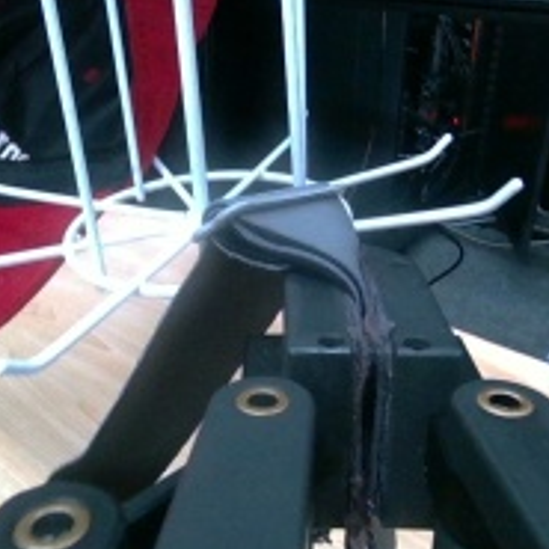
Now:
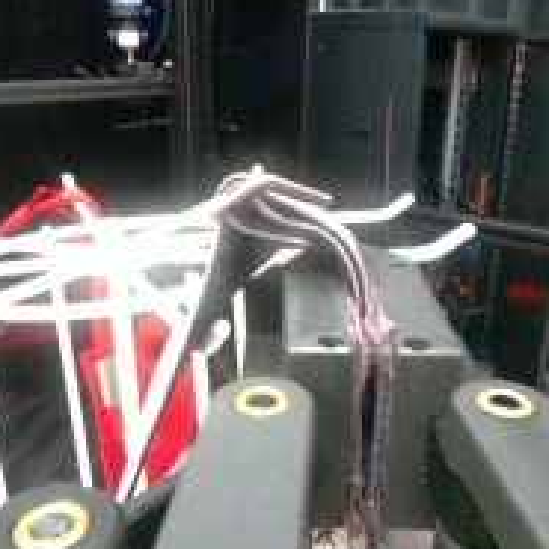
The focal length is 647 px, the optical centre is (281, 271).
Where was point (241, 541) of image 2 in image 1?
on the gripper
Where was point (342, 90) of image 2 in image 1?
out of view
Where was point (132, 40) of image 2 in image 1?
out of view
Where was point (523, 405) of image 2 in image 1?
on the gripper
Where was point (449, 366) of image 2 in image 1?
on the gripper
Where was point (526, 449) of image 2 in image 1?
on the gripper
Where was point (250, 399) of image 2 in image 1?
on the gripper
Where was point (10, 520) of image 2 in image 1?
on the gripper
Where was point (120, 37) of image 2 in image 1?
out of view
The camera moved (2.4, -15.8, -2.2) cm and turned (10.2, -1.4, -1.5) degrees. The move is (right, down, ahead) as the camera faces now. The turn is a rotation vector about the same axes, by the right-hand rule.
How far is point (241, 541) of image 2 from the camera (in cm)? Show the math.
Same point in image 1: it moves with the camera, so can't triangulate
Estimated depth: about 5.3 cm
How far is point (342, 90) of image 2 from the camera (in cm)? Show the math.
Same point in image 1: out of view, so can't triangulate
Estimated depth: about 158.5 cm
